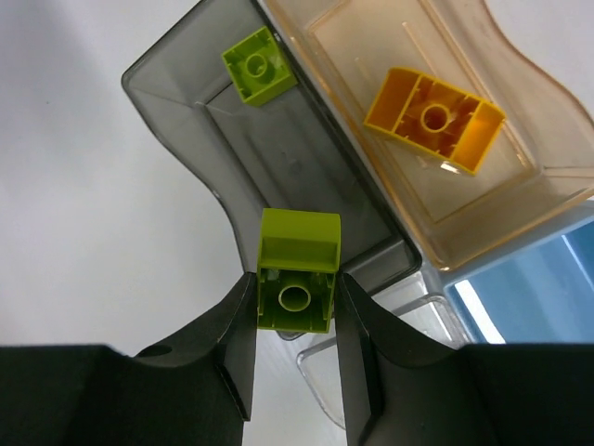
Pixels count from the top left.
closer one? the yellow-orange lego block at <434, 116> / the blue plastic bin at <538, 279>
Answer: the yellow-orange lego block
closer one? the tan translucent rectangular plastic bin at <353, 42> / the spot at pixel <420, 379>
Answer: the spot at pixel <420, 379>
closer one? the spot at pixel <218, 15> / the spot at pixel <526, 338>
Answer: the spot at pixel <218, 15>
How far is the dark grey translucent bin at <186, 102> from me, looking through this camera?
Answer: ~0.237 metres
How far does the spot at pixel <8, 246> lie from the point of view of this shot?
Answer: ~0.300 metres
